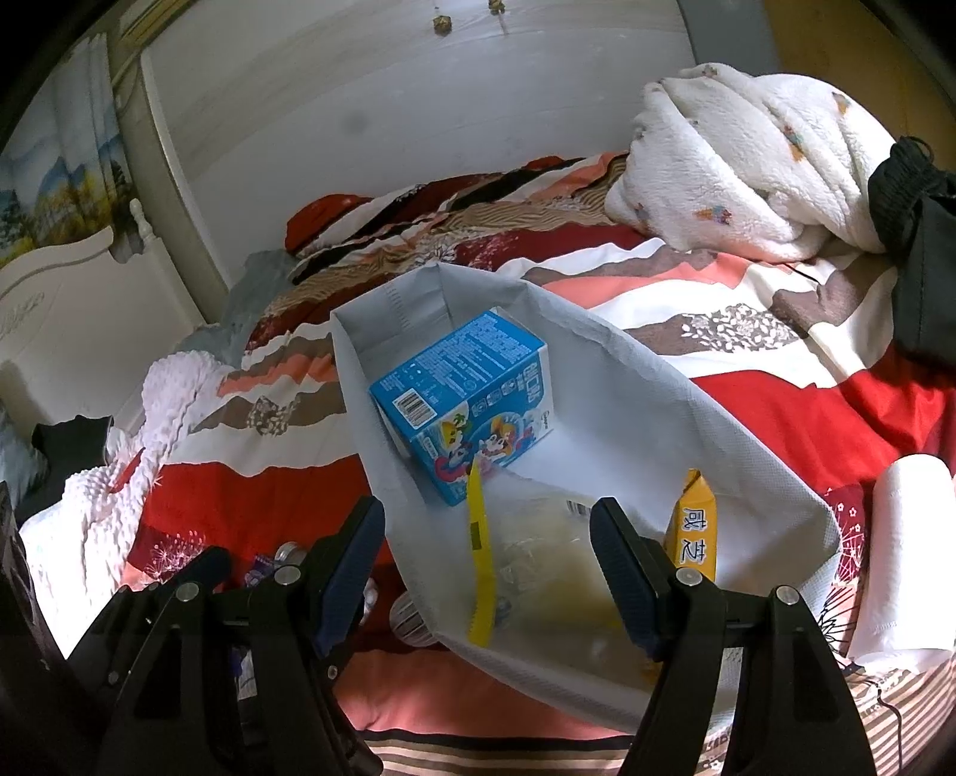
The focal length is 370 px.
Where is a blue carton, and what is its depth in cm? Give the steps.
Location: (463, 397)
Opposite edges: (406, 451), (544, 342)
Size in pixels = sqrt((544 - 406)^2 + (451 - 342)^2) = 176 px
Real size ≈ 10.1 cm
Depth = focal length * real size / size in pixels = 370 * 10.1 / 176 = 21.2 cm
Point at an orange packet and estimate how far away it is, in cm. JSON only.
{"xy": [693, 526], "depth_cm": 13.1}
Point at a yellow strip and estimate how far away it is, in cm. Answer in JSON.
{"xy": [481, 567], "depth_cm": 15.1}
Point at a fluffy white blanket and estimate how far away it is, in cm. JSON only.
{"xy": [747, 156], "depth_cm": 26.1}
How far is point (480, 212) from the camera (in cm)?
62.0
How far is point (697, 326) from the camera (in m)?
0.303
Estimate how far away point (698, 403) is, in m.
0.156
